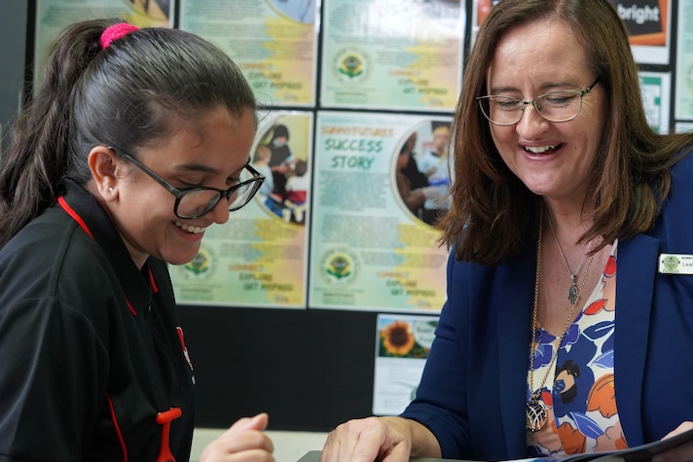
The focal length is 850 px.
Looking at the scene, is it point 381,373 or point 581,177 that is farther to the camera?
point 381,373

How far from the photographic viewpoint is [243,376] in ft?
8.93

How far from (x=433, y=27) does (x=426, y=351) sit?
102cm

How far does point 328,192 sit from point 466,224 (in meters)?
1.11

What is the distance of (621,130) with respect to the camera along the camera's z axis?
1462 mm

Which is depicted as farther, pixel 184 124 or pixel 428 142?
pixel 428 142

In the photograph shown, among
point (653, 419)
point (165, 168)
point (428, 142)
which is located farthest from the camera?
point (428, 142)

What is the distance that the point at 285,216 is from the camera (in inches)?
106

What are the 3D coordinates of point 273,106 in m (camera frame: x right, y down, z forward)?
(-0.23, -0.39, 2.68)

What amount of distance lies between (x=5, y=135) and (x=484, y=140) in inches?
60.4

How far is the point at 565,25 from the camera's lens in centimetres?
146

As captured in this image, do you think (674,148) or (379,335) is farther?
(379,335)

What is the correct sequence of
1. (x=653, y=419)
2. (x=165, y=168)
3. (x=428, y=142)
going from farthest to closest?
(x=428, y=142) > (x=653, y=419) > (x=165, y=168)

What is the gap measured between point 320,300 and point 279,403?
1.15ft

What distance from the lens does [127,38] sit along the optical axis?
3.97ft

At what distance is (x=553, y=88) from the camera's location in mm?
1443

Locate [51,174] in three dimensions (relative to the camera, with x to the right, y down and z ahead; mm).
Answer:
(-414, -79, 1194)

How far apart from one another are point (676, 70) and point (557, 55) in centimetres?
140

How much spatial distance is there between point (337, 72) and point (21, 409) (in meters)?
1.95

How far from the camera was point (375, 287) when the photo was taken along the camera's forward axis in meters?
2.71

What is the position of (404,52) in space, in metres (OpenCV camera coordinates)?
(0.18, -0.56, 2.68)

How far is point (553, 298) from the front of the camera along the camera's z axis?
5.09ft

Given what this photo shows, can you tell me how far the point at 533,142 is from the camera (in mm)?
1470
